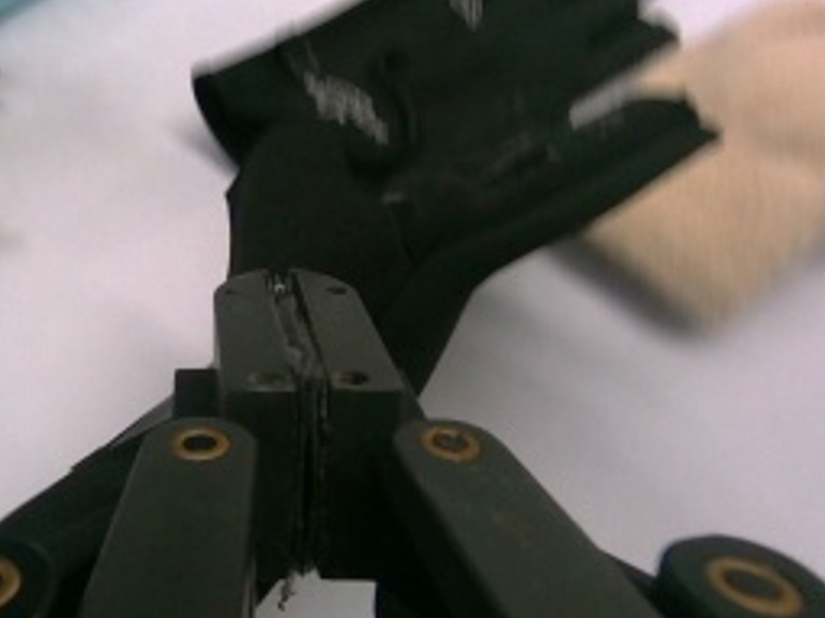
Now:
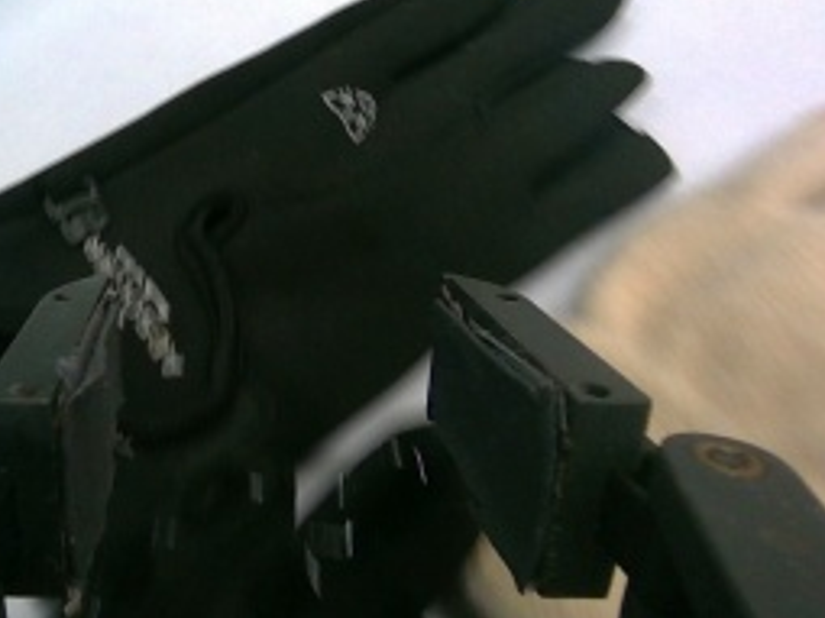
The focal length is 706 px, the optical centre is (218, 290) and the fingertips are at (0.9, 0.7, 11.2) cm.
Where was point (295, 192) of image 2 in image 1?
[439, 48]
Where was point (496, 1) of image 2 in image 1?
out of view
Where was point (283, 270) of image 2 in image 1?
[438, 86]
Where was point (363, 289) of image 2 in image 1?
[490, 96]
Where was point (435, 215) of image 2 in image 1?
[529, 58]
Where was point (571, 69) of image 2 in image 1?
out of view
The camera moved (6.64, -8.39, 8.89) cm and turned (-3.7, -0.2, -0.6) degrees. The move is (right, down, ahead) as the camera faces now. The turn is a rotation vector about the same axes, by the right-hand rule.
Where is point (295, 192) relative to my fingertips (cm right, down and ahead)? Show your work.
Match in image 1: (439, 48)
Lens distortion: small
With the camera's turn undone = (439, 48) rotated by (3.7, 0.2, 0.6) degrees = (450, -2)
Shift in y = -2 - 192 = -194 px
Pixels from centre = -2 - 290 = -292 px
Depth = (focal length * move down - pixels from centre * move ahead) / shift = (706 * (-8.39) - (-292) * 8.89) / (-194) = (-5923.34 - (-2595.88)) / (-194) = -3327.46 / (-194) = 17.2 cm
Right of the camera = (x - centre x) * depth / focal length = (295 - 218) * 17.2 / 706 = 1.9 cm
Down from the camera = (y - centre y) * depth / focal length = (192 - 290) * 17.2 / 706 = -2.4 cm
From the fingertips = (right, down, depth) - fingertips = (1.9, -2.4, 17.2) - (0.9, 0.7, 11.2) = (1.0, -3.1, 6.0) cm
Would closing now pinch that exact spot? no
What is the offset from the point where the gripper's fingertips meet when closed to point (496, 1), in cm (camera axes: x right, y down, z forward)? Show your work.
Match in image 1: out of view, so can't triangulate
Depth by eye ≈ 19.8 cm
Right of the camera = (x - centre x) * depth / focal length = (496 - 218) * 19.8 / 706 = 7.8 cm
Down from the camera = (y - centre y) * depth / focal length = (1 - 290) * 19.8 / 706 = -8.1 cm
From the fingertips = (right, down, depth) - fingertips = (7.8, -8.1, 19.8) - (0.9, 0.7, 11.2) = (6.9, -8.8, 8.6) cm
Would closing now pinch that exact spot? no
